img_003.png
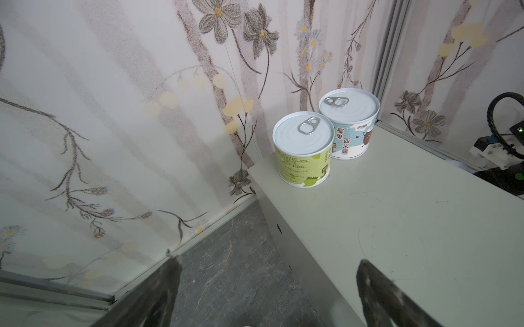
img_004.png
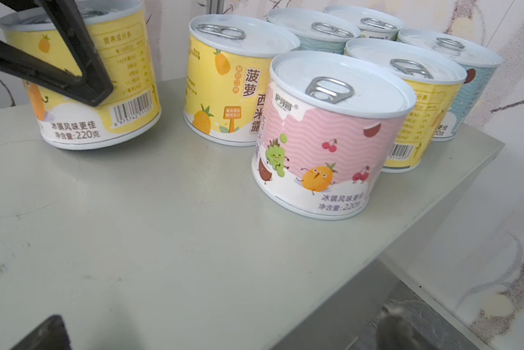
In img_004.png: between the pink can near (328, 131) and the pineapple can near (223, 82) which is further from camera The pineapple can.
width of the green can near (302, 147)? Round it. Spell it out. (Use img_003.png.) Six centimetres.
